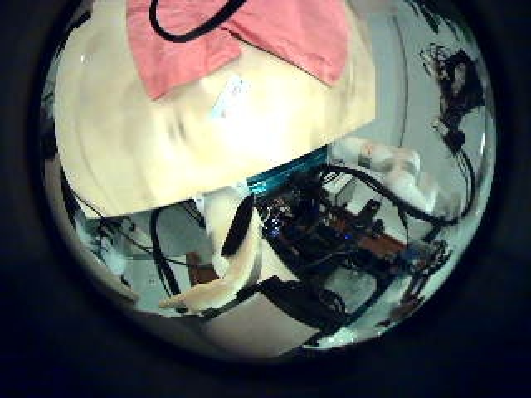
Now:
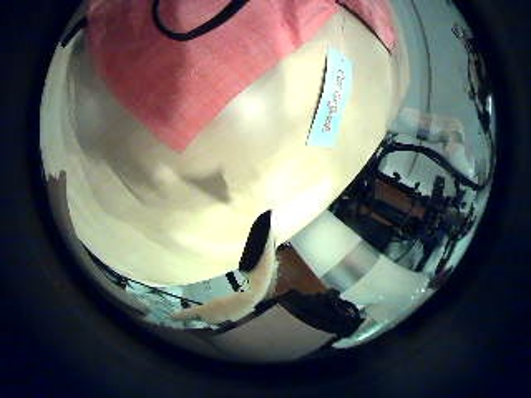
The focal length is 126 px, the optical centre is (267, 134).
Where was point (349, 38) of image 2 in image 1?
[254, 70]
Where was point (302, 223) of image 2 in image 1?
[207, 184]
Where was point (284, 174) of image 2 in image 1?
[191, 132]
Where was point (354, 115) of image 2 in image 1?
[251, 117]
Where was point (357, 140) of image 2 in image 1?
[257, 137]
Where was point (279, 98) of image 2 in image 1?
[194, 94]
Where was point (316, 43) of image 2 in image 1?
[221, 73]
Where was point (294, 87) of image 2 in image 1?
[203, 91]
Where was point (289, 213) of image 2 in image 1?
[194, 165]
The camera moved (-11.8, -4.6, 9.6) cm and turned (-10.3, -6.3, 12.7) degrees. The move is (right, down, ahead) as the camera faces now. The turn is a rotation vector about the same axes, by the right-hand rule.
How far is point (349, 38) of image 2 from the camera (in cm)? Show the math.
Same point in image 1: (254, 70)
Lens distortion: too large to triangulate
Depth ≈ 9.7 cm
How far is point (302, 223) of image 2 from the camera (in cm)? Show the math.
Same point in image 1: (207, 184)
Lens distortion: too large to triangulate
Depth ≈ 14.6 cm
